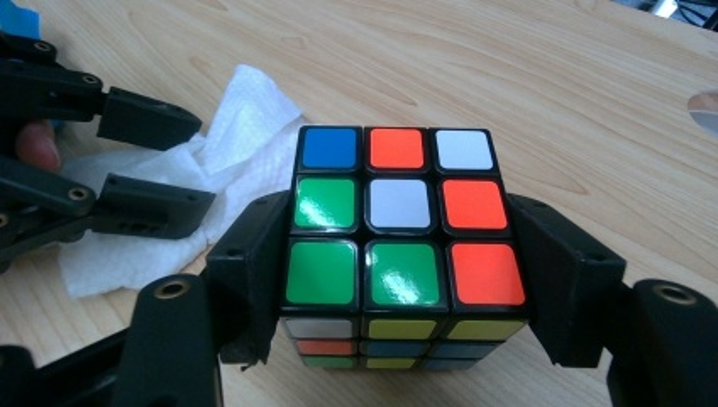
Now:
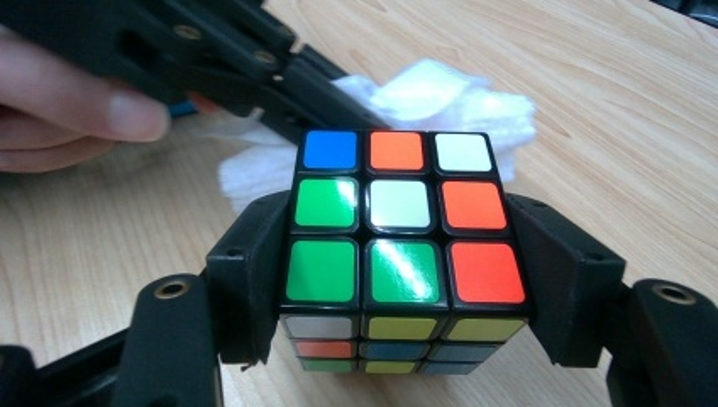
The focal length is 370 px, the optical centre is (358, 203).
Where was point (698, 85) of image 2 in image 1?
[527, 34]
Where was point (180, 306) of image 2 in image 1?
on the gripper
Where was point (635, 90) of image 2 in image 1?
[474, 48]
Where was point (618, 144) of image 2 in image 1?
[462, 103]
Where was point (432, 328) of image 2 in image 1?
on the gripper
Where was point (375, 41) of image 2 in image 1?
[216, 43]
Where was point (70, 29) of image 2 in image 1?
out of view
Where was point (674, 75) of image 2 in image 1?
[507, 27]
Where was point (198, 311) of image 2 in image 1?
on the gripper
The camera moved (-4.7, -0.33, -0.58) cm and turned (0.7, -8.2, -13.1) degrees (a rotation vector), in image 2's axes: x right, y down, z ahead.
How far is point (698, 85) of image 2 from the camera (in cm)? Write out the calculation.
Same point in image 1: (527, 34)
Lens distortion: small
Corrected for the turn = (527, 34) rotated by (-0.7, 8.2, 13.1) degrees = (632, 77)
Disparity in x = 632 − 698 = -66 px
Pixels from centre = 632 − 358 = 274 px
Depth = (focal length × move right − pixels from centre × move ahead) ÷ disparity = (370 × (-4.7) − 274 × (-0.58)) ÷ (-66) = (-1739 − (-158.92)) ÷ (-66) = -1580.08 ÷ (-66) = 23.9 cm
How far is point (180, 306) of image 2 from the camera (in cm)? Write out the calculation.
Same point in image 1: it moves with the camera, so can't triangulate
Depth ≈ 5.5 cm
